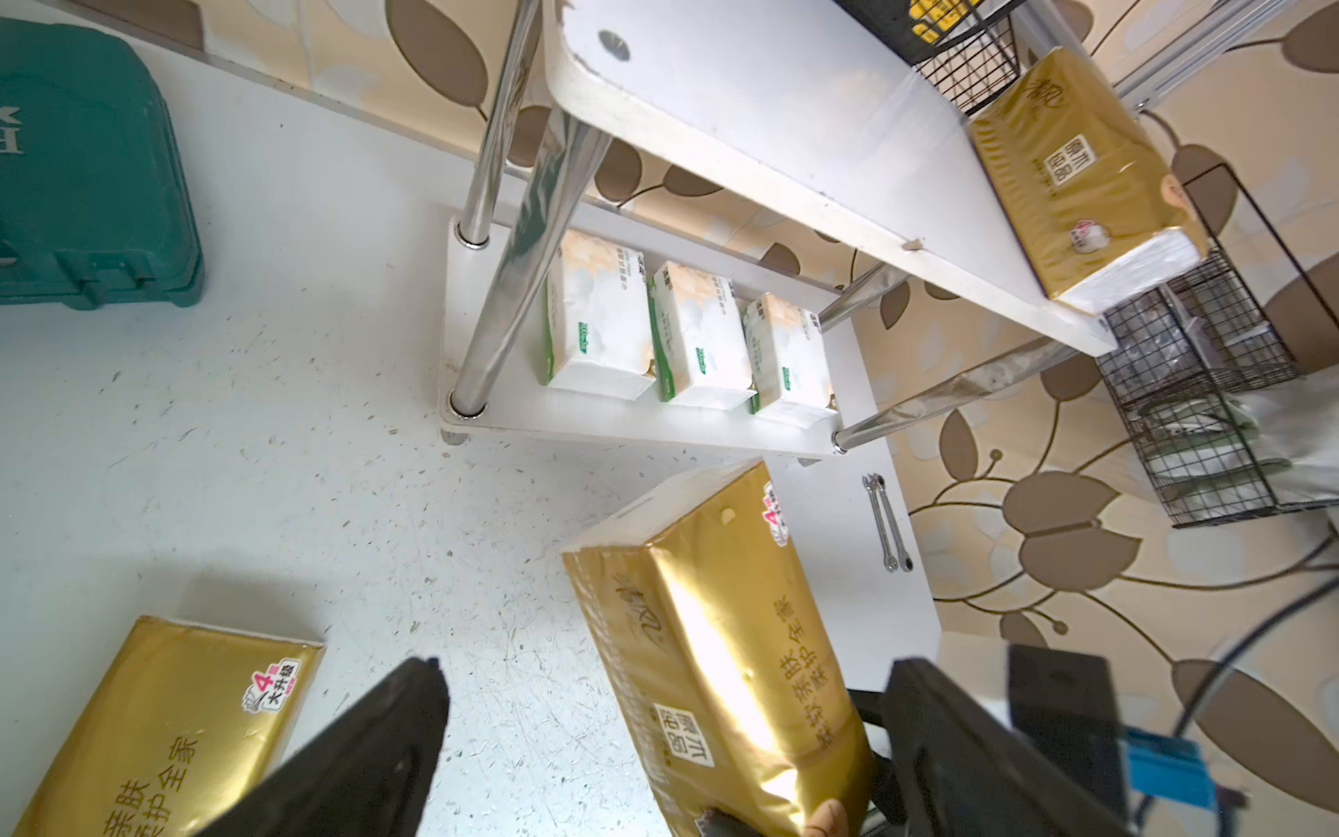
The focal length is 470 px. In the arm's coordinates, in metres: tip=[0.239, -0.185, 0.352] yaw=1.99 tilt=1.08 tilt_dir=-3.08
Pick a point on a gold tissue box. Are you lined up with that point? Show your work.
Gold tissue box: at (694, 597)
Spot straight below the gripper: (417, 688)
Error right in the picture ≈ 0.047 m
Error up in the picture ≈ 0.026 m
Picture right, in the arm's axes = (cos(yaw), sin(yaw)) = (cos(1.99), sin(1.99)) = (-0.407, 0.913)
Picture up, in the arm's axes = (-sin(yaw), cos(yaw)) = (-0.913, -0.407)
Move = error right · picture right + error up · picture up = 0.047 · (-0.407, 0.913) + 0.026 · (-0.913, -0.407) = (-0.043, 0.032) m
Goal = tip + move = (0.239, -0.185) + (-0.043, 0.032) = (0.196, -0.153) m
Length of the move = √((-0.043)² + 0.032²) = 0.054 m
Lined up (within 0.02 m)? 0.054 ≥ 0.02, so no
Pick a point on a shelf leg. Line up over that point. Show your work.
Shelf leg: at (574, 146)
Spot straight below the gripper: (417, 688)
Error right in the picture ≈ -0.029 m (measured parallel to the ground, though from here the point appears right of the landing spot)
Error up in the picture ≈ 0.170 m
Picture right, in the arm's axes = (cos(yaw), sin(yaw)) = (cos(1.99), sin(1.99)) = (-0.407, 0.913)
Picture up, in the arm's axes = (-sin(yaw), cos(yaw)) = (-0.913, -0.407)
Move = error right · picture right + error up · picture up = -0.029 · (-0.407, 0.913) + 0.170 · (-0.913, -0.407) = (-0.143, -0.096) m
Goal = tip + move = (0.239, -0.185) + (-0.143, -0.096) = (0.096, -0.281) m
Length of the move = √((-0.143)² + (-0.096)²) = 0.172 m
Lined up before the move (within 0.02 m)? 0.172 ≥ 0.02, so no
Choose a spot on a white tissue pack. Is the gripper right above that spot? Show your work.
White tissue pack: at (602, 353)
Spot straight below the gripper: (417, 688)
Error right in the picture ≈ 0.069 m
Error up in the picture ≈ 0.230 m
Picture right, in the arm's axes = (cos(yaw), sin(yaw)) = (cos(1.99), sin(1.99)) = (-0.407, 0.913)
Picture up, in the arm's axes = (-sin(yaw), cos(yaw)) = (-0.913, -0.407)
Move = error right · picture right + error up · picture up = 0.069 · (-0.407, 0.913) + 0.230 · (-0.913, -0.407) = (-0.238, -0.031) m
Goal = tip + move = (0.239, -0.185) + (-0.238, -0.031) = (0.001, -0.216) m
Length of the move = √((-0.238)² + (-0.031)²) = 0.240 m
Lined up (within 0.02 m)? 0.240 ≥ 0.02, so no
